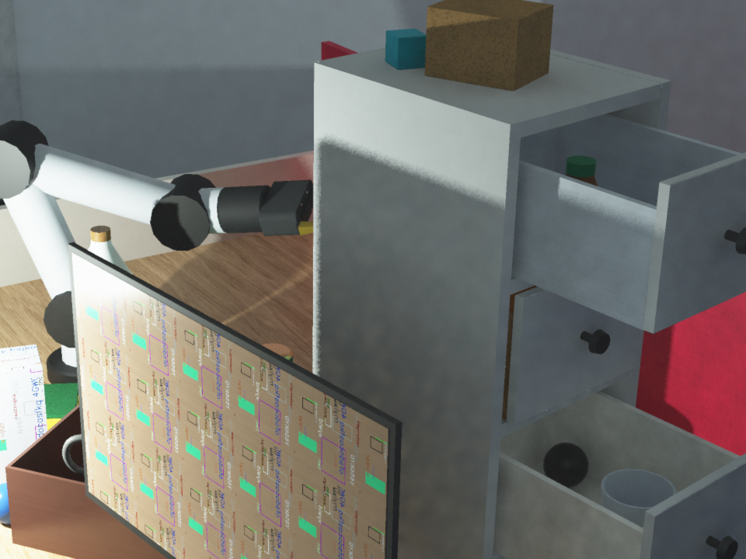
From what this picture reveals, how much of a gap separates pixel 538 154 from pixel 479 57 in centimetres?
17.5

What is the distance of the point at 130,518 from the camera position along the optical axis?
170.5 centimetres

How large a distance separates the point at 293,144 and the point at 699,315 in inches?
113.82

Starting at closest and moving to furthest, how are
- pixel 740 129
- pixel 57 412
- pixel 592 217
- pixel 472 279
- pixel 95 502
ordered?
pixel 592 217 < pixel 472 279 < pixel 95 502 < pixel 57 412 < pixel 740 129

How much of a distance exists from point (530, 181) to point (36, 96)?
4.364m

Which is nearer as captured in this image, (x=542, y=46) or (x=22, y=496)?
(x=542, y=46)

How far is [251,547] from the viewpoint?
4.949 ft

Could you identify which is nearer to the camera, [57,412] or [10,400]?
[10,400]

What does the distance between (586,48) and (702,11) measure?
376 millimetres

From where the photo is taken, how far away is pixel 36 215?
218.8 centimetres

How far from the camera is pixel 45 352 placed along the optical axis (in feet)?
7.914

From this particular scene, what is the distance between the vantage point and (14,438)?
6.461 feet

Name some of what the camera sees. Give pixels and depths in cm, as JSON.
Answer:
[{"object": "cube", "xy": [406, 49], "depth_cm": 151.8}]

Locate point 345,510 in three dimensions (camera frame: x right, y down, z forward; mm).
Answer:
(-27, 226, 1358)

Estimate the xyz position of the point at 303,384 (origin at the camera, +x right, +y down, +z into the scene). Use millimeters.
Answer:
(-68, 103, 1356)

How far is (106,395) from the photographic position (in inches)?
65.72

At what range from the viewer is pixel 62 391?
87.62 inches

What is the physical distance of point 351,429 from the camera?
1.316 meters
